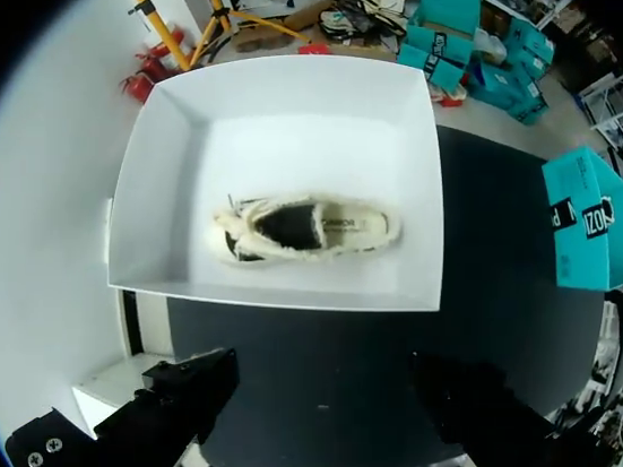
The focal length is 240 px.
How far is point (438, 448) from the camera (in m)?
0.350
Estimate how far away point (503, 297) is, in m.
0.348
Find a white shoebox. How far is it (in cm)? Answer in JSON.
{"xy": [276, 124], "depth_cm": 33.7}
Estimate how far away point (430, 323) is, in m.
0.347
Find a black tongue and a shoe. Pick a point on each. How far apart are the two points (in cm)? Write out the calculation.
Black tongue: pixel (288, 224), depth ~ 28.1 cm
Shoe: pixel (311, 226), depth ~ 27.3 cm
Gap across the image ~ 2.8 cm
Depth gap = 28.1 - 27.3 = 0.8 cm
Total distance = sqrt(gap across the image**2 + depth gap**2) = sqrt(2.8**2 + 0.8**2) = 2.9 cm
